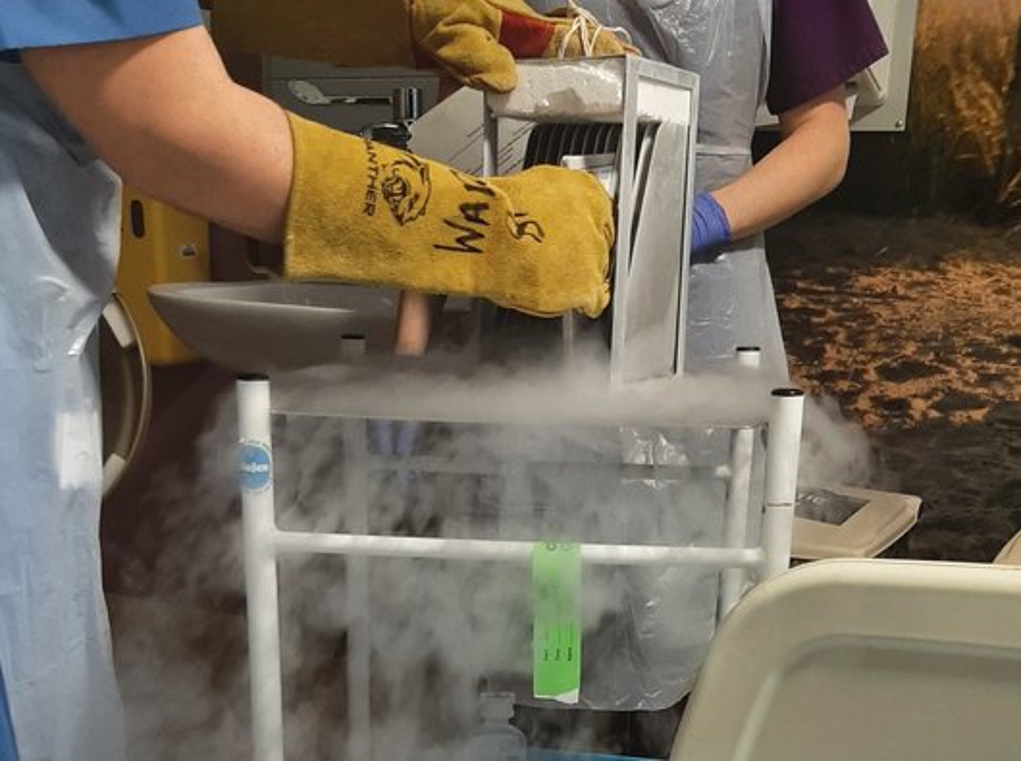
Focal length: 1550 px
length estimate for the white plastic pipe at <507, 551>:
0.41 metres.
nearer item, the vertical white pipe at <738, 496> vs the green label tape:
The green label tape.
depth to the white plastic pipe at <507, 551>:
1.29 metres.
